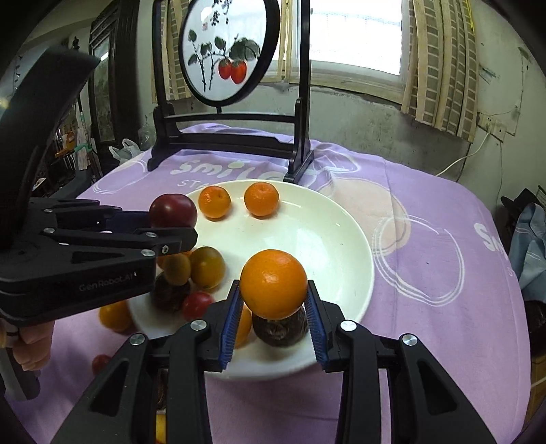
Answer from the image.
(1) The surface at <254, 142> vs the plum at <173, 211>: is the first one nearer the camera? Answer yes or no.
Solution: no
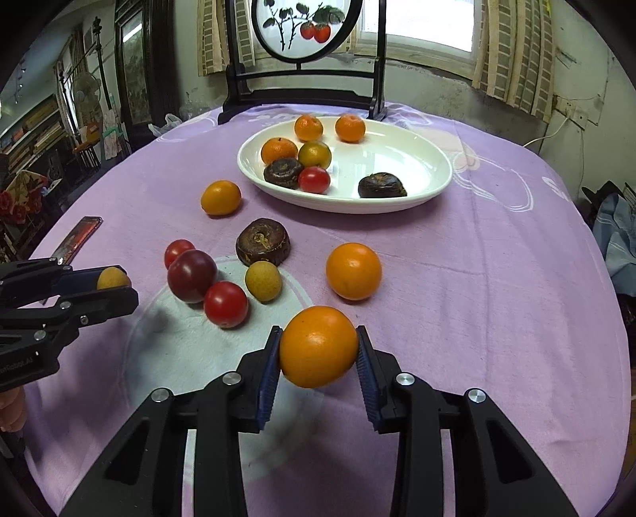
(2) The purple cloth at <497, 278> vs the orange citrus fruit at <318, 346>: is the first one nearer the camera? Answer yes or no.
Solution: no
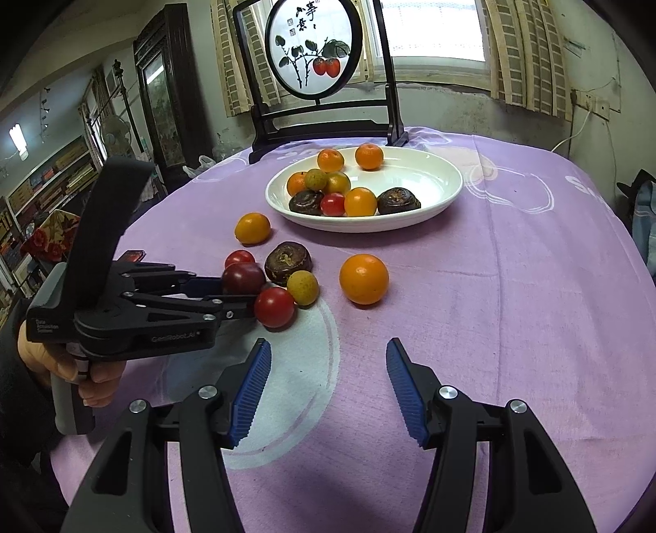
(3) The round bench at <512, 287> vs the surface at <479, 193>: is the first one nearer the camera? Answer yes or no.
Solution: yes
